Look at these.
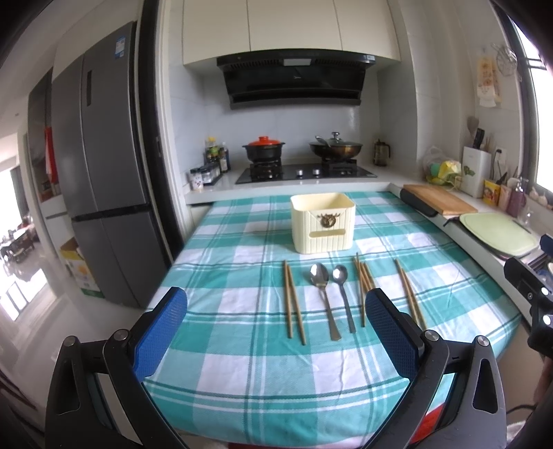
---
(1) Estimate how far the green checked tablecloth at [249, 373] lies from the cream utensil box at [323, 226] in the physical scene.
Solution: roughly 37.9 cm
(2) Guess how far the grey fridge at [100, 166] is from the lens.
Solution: About 84.7 cm.
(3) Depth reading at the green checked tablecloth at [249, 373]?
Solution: 27.4 cm or so.
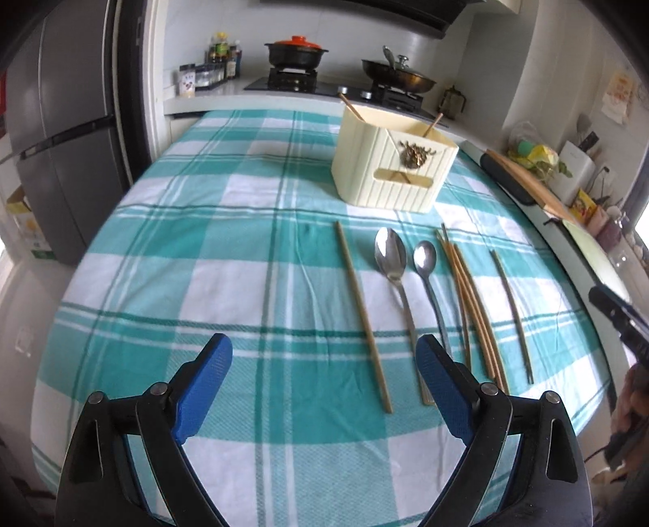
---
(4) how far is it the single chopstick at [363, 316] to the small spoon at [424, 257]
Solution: Close to 11.7 cm.
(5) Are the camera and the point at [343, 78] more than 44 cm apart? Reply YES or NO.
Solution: YES
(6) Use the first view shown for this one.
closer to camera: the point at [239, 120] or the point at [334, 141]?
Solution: The point at [334, 141] is closest.
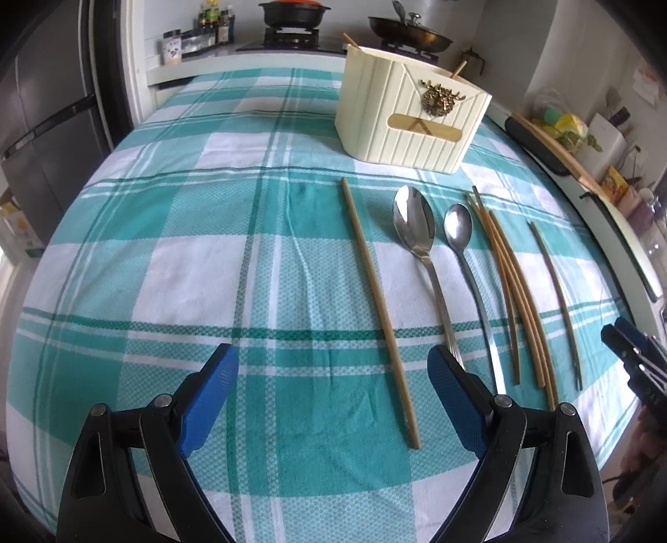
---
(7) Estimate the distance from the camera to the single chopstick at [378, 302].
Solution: About 17.1 cm.
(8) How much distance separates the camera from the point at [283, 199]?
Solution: Close to 21.7 cm.
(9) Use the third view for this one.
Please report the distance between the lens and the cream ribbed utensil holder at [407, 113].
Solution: 22.3 cm or so.
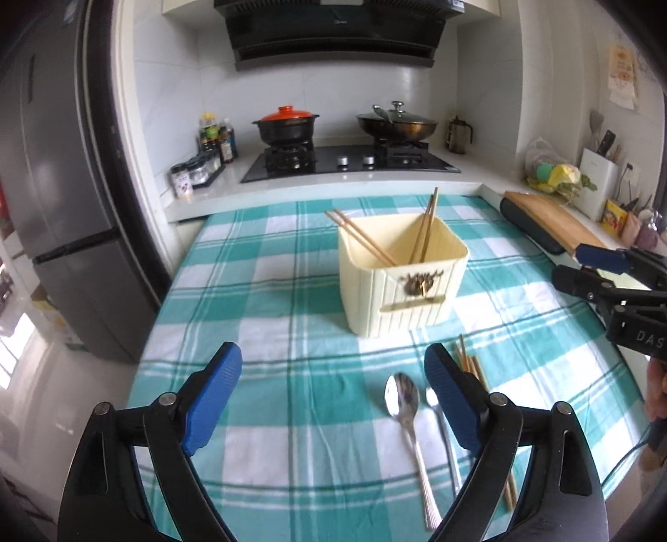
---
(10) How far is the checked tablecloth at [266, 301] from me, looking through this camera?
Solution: Around 42.9 cm.
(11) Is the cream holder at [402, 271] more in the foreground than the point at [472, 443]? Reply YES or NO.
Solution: NO
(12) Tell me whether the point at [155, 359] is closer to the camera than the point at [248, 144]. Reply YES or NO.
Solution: YES
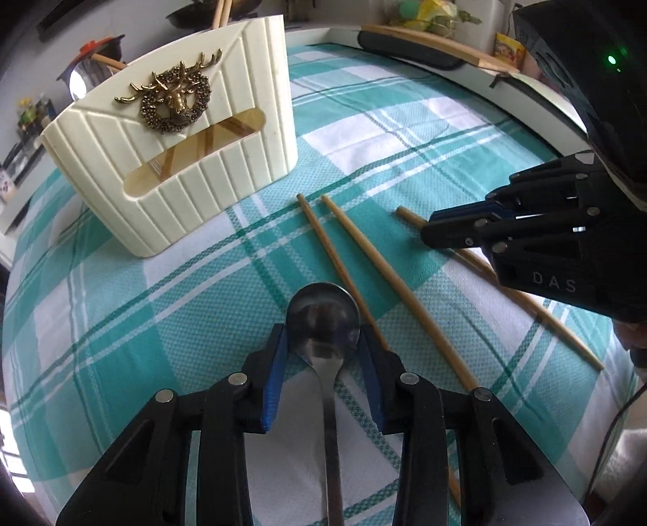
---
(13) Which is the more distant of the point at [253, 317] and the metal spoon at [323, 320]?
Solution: The point at [253, 317] is farther.
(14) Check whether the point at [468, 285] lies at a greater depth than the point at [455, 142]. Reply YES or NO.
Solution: NO
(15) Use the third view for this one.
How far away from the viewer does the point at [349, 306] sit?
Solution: 16.9 cm.
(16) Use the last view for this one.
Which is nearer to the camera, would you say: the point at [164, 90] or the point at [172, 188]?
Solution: I'd say the point at [164, 90].
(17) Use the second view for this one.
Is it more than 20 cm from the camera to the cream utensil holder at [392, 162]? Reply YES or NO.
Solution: YES
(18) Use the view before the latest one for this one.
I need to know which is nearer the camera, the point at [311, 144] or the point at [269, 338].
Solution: That would be the point at [269, 338].
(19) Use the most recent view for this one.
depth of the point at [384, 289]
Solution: That's 14.0 cm.
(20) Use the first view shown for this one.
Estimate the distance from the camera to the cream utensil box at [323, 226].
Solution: About 52.9 cm from the camera.
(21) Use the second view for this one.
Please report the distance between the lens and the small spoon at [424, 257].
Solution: The camera is 28.7 cm from the small spoon at [424, 257].
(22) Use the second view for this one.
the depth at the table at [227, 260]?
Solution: 25.4 cm from the camera.
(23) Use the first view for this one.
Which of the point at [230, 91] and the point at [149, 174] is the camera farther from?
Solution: I'd go with the point at [230, 91].
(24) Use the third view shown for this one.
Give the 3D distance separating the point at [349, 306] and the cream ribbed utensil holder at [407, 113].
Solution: 20.9 cm
